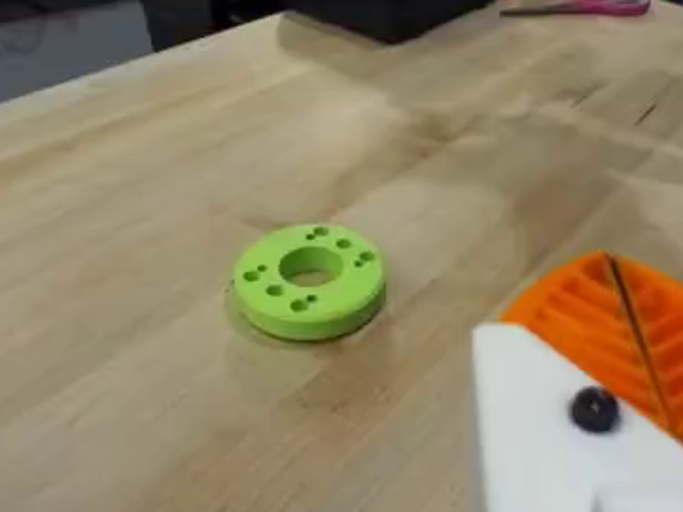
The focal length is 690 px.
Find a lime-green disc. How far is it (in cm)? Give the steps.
Location: (309, 280)
Edges: (233, 283), (385, 283)
Span in pixels = 385 - 233 = 152 px
True span ~ 8.6 cm
Depth = focal length * true span / span in pixels = 690 * 8.6 / 152 = 39.0 cm
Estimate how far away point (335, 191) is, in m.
0.509
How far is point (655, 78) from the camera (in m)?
0.717
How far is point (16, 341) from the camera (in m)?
0.373
